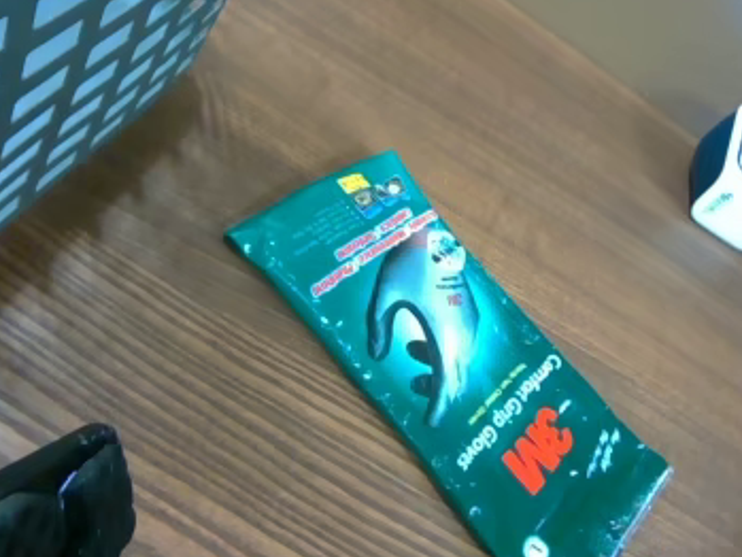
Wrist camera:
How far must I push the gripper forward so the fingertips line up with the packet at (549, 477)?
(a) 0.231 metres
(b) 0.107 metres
a
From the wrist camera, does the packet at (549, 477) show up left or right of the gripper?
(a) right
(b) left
a
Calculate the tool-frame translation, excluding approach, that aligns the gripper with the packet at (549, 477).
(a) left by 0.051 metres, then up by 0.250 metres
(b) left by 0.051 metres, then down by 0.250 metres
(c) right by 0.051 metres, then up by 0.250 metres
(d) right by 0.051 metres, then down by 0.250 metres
d
